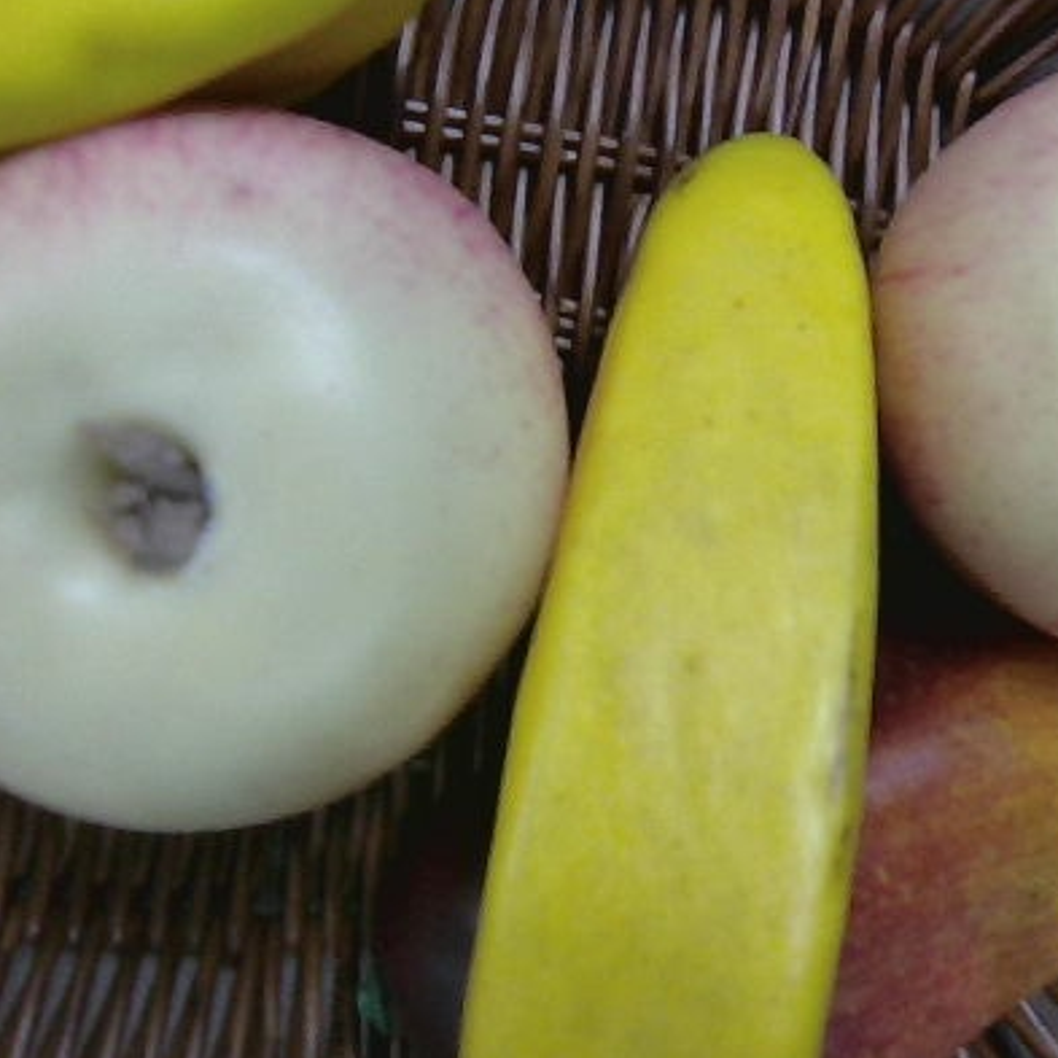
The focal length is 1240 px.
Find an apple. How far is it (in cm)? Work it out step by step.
Position in the image: (192, 405)
Opposite edges: (192, 114), (192, 827)
Apparent size = 827 - 114 = 713 px
True size ≈ 7.1 cm
Depth = focal length × true size / apparent size = 1240 × 7.1 / 713 = 12.3 cm
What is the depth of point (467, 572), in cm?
12.5
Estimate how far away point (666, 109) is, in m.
0.190
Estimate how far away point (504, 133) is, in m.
0.183
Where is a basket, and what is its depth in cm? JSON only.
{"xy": [17, 967], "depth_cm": 18.0}
